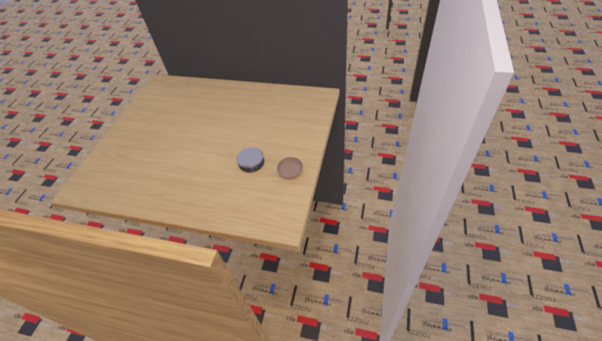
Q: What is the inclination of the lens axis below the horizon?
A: 50°
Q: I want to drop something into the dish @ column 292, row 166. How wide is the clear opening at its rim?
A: 0.077 m
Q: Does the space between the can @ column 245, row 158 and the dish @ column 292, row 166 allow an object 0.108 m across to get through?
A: No
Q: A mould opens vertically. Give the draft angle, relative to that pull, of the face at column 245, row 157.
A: 90°
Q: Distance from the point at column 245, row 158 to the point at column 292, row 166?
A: 0.147 m
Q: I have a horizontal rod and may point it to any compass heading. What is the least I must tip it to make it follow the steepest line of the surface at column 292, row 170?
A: 0°
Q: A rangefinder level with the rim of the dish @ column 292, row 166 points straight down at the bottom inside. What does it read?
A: 0.015 m
